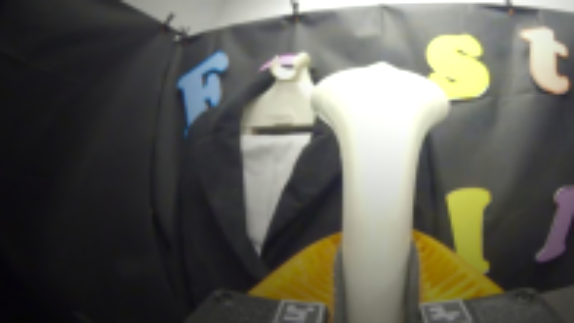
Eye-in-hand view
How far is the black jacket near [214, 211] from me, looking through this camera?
About 14.5 inches.
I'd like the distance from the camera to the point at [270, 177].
About 14.4 inches.
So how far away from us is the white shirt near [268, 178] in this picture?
About 14.5 inches.
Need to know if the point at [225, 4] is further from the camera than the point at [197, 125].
Yes.
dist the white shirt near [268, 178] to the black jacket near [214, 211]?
About 3.9 inches.
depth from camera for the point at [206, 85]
About 37.3 inches.
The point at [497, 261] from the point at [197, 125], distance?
About 33.2 inches.
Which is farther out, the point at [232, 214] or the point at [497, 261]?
The point at [497, 261].
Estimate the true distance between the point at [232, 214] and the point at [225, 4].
About 75.8 inches.
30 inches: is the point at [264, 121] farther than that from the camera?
No.
